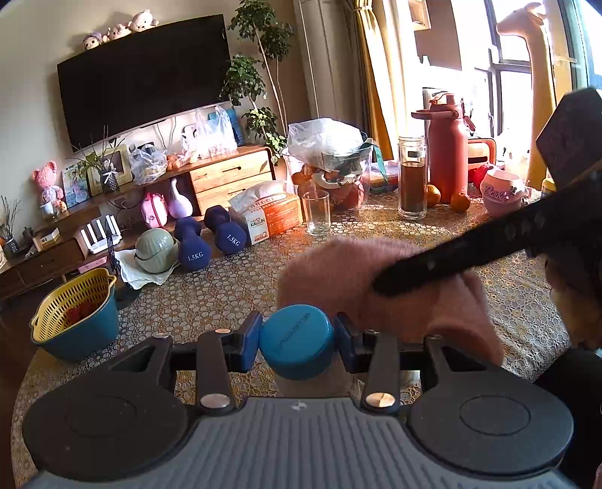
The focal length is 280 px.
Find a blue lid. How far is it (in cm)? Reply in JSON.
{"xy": [297, 335], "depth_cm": 11.9}
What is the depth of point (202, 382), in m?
0.068
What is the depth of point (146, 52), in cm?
125.3
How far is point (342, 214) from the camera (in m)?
0.623
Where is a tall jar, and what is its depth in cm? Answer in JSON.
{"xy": [412, 148], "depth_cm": 47.7}
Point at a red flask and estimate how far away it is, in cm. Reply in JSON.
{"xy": [448, 134], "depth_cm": 52.6}
